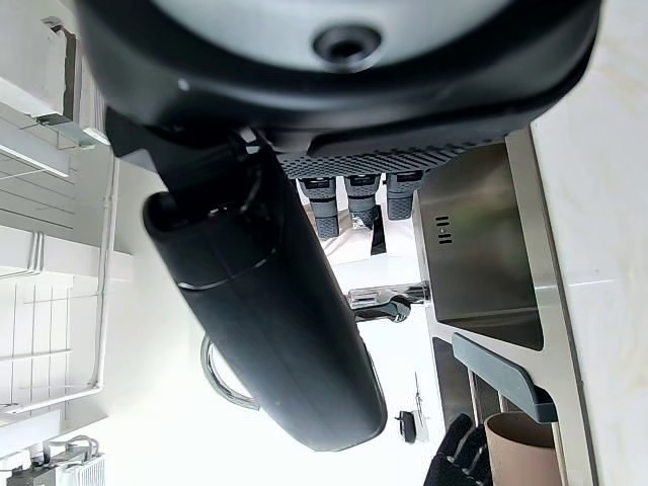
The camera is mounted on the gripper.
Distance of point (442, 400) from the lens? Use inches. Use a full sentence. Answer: From the viewpoint of this photo, point (442, 400) is 19.7 in away.
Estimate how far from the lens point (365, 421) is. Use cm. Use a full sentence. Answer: In this image, the depth of point (365, 421) is roughly 9.8 cm.
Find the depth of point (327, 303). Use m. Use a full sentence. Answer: Relative to the camera, point (327, 303) sits at a depth of 0.077 m.
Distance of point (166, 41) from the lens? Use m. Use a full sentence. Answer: From the lens, point (166, 41) is about 0.045 m away.
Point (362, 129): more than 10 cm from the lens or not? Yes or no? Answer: no
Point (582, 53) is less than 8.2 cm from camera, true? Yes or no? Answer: yes
